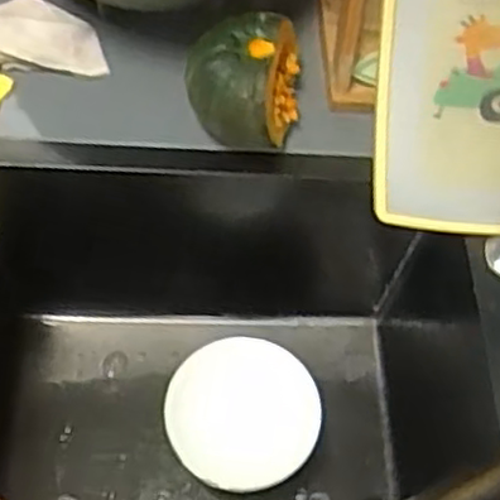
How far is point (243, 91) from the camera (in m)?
0.57
